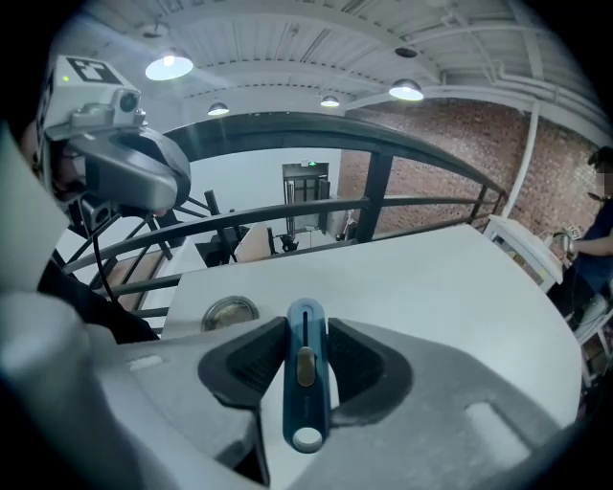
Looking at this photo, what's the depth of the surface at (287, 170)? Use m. About 5.185 metres.
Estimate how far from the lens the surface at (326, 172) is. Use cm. The camera is 570.5 centimetres from the surface at (326, 172).
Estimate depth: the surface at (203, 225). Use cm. 31.5 centimetres from the camera.
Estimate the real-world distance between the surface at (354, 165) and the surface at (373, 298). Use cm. The distance is about 579.9 centimetres.
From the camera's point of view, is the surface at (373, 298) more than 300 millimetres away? No
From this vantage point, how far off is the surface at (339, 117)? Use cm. Looks like 25.4 centimetres.
